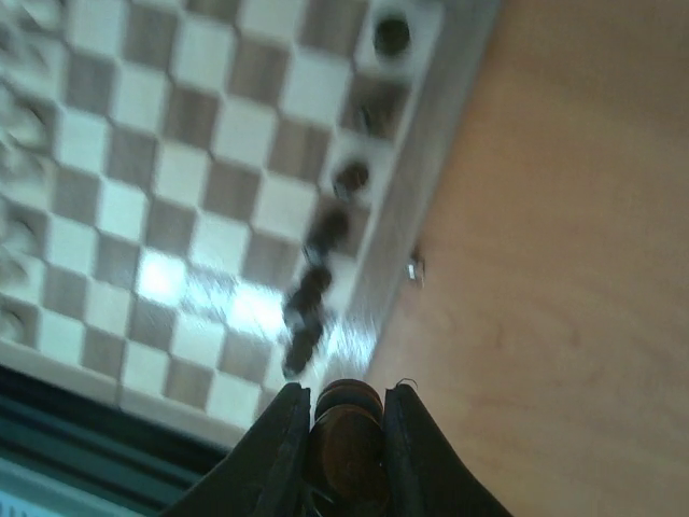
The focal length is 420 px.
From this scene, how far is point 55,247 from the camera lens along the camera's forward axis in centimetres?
24.6

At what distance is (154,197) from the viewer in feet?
0.753

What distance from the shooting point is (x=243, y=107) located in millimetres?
211

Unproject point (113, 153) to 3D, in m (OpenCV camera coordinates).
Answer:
(-0.125, -0.056, 0.226)

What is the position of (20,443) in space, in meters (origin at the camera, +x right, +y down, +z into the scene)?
(-0.247, 0.141, 0.318)

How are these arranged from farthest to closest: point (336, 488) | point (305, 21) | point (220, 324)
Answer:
point (220, 324), point (305, 21), point (336, 488)

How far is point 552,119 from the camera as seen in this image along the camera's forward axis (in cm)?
21.6

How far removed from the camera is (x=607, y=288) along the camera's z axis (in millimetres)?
234

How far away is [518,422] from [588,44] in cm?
21.6

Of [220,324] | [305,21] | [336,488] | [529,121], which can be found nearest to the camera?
[336,488]

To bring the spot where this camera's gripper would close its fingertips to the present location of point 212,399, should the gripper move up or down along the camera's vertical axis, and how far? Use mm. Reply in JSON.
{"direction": "down", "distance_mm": 53}

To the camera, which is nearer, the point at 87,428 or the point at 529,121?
the point at 529,121

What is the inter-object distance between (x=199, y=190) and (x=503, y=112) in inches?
6.50

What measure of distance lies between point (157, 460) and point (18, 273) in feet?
0.537

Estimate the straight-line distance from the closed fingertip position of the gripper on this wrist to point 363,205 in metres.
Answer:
0.136

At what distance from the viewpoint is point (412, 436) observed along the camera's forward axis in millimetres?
67

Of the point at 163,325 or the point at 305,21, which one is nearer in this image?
the point at 305,21

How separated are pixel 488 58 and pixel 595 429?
226 mm

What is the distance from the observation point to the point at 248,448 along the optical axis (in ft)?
0.203

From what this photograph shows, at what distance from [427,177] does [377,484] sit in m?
0.156

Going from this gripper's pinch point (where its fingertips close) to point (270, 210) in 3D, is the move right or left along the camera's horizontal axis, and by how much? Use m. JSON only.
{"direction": "left", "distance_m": 0.040}

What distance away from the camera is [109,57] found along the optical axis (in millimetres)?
214

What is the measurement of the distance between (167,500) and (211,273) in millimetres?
204

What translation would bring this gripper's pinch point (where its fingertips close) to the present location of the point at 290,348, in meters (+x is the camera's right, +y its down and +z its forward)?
(-0.032, 0.016, 0.139)

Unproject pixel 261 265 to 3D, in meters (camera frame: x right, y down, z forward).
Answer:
(-0.046, 0.004, 0.232)

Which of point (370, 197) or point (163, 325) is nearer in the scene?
point (370, 197)

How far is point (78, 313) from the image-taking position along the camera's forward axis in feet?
0.839
